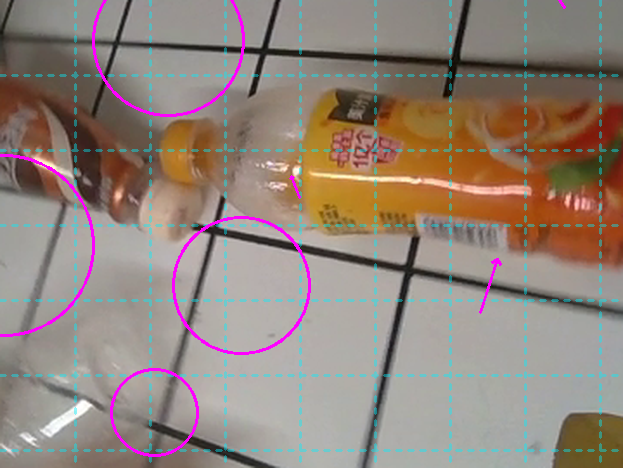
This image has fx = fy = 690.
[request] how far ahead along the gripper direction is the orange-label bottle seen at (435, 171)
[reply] About 16.0 cm, forward only.
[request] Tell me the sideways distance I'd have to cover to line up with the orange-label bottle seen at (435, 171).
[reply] 7.3 cm to the right, more or less.
